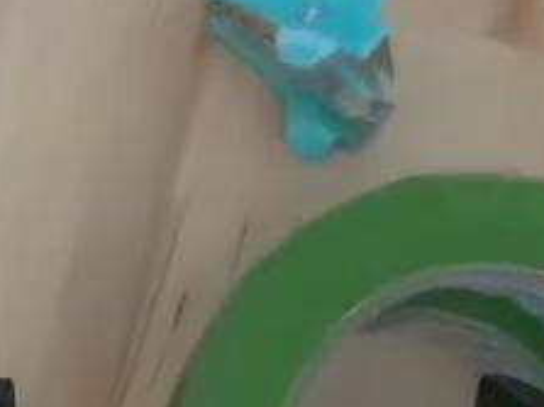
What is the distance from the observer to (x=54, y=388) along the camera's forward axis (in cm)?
19.4

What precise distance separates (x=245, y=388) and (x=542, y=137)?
11.5 centimetres

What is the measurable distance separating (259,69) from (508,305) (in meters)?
0.08

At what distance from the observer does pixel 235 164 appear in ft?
0.69

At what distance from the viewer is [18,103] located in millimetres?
205

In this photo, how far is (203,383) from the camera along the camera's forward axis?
0.15 m

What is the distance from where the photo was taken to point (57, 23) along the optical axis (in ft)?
0.69

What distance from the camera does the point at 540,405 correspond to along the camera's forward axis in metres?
0.10

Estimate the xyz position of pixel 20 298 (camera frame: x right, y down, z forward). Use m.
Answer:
(-0.065, 0.024, 0.197)

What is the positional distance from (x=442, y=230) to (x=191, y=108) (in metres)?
0.08

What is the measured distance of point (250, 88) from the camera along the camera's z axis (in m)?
0.21

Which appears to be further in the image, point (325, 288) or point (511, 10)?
point (511, 10)

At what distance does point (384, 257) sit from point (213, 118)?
2.77 inches

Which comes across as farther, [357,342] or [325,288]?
[357,342]

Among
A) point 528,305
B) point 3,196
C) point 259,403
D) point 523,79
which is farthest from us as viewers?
point 523,79

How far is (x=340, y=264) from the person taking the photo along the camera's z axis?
161 mm

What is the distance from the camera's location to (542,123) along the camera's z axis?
223 mm

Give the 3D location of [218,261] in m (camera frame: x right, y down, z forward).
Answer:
(-0.014, 0.015, 0.205)

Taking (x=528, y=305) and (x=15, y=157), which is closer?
(x=528, y=305)

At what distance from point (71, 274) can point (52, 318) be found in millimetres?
12

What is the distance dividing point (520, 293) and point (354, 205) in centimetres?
4.3

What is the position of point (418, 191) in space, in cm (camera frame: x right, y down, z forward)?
(2.9, -0.2, 16.5)

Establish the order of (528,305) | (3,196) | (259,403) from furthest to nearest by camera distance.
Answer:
(3,196), (528,305), (259,403)
